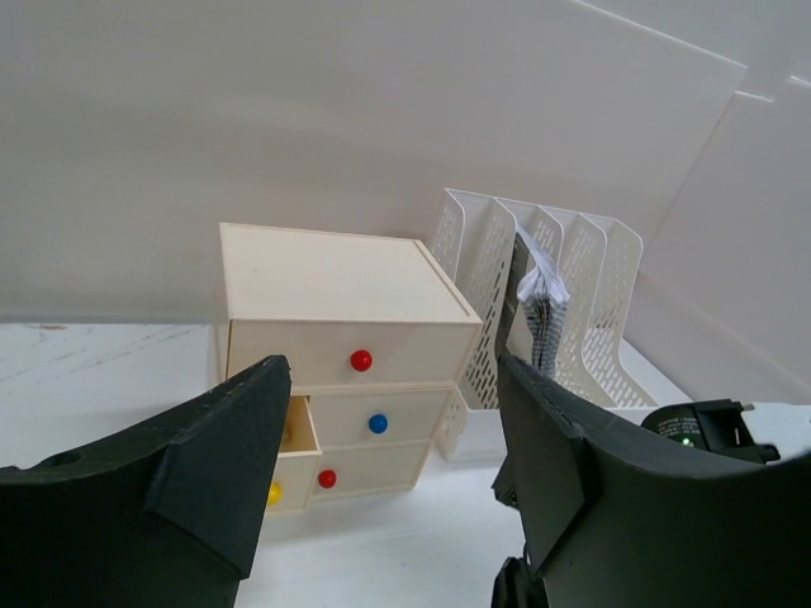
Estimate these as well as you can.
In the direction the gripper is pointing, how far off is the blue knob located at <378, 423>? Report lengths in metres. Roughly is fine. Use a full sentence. Ignoring sideways offset, the blue knob located at <378, 423> is ahead of the fingertips along the gripper's pointing direction by 0.14 m.
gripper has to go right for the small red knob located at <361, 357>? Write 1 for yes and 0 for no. 0
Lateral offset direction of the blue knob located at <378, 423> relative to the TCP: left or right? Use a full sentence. To reach the blue knob located at <378, 423>, the hand has to go left.
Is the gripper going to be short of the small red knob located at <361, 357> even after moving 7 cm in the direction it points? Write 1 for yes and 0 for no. 1
